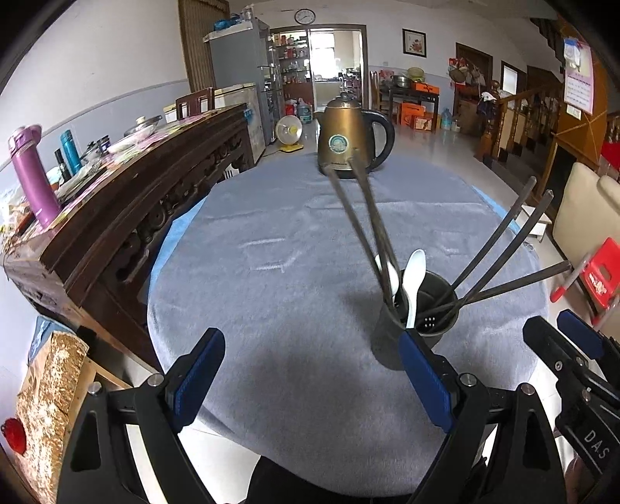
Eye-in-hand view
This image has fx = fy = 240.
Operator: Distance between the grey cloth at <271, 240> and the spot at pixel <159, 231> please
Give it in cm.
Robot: 27.3 centimetres.
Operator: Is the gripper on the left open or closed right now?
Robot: It's open.
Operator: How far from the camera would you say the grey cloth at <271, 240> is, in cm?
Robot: 43.4 centimetres.
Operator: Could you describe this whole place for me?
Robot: This is a home interior with a round table covered in a grey cloth, holding an electric kettle and a dark cup of chopsticks and white spoons. A carved dark wooden sideboard cluttered with items stands on the left, and a wooden staircase rises on the right. Black robot grippers with blue pads reach in from the bottom, and a doorway at the back leads to a brighter room.
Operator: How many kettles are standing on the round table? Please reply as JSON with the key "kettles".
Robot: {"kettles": 1}
